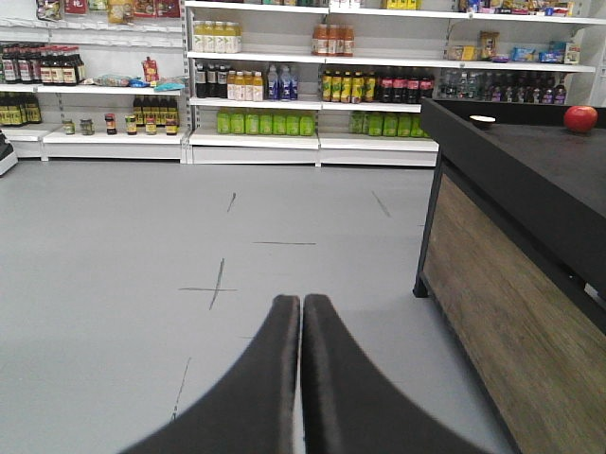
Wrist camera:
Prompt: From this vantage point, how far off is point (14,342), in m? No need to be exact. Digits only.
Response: 1.5

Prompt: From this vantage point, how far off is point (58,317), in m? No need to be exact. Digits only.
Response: 1.6

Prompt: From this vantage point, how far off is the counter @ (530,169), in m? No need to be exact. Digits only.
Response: 0.9

